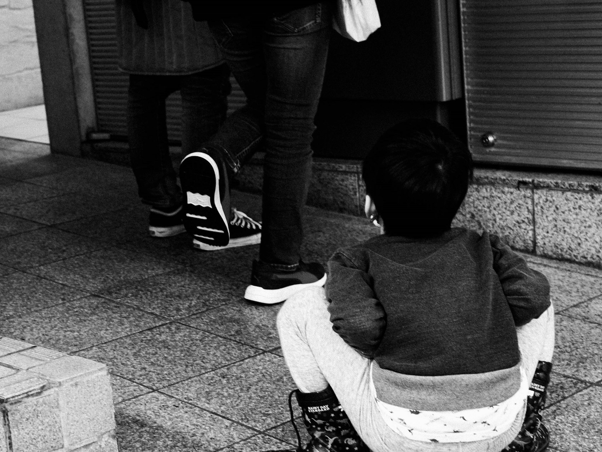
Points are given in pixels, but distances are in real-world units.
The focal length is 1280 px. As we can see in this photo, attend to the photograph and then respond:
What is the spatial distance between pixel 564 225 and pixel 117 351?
1.83 meters

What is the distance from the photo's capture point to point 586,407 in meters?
3.63

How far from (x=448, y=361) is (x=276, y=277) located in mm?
1747

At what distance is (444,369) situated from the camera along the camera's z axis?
2.92 m

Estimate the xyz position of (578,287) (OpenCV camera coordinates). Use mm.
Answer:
(1013, 226, 4717)

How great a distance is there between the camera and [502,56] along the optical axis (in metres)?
5.08

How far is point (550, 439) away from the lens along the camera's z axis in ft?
11.2

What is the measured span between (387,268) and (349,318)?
145 mm

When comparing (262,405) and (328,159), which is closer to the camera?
(262,405)

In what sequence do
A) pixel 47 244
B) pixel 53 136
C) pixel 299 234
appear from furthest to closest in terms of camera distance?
pixel 53 136
pixel 47 244
pixel 299 234

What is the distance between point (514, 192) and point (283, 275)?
1062mm

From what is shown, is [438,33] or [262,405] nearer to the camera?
[262,405]

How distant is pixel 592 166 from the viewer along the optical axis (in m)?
4.85

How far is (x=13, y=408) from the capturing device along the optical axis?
288 centimetres

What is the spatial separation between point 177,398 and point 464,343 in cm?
115

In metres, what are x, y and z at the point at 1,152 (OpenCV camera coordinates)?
(-1.82, -0.45, 7.78)

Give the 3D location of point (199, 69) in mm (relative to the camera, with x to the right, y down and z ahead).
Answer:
(-399, -613, 5068)

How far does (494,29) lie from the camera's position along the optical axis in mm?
5080

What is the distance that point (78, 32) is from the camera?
722 centimetres

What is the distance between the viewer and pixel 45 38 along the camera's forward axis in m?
7.33

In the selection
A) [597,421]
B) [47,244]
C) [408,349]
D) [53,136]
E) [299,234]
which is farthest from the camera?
[53,136]

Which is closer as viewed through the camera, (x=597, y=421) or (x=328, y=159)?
(x=597, y=421)

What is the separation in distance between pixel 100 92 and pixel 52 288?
8.30 ft
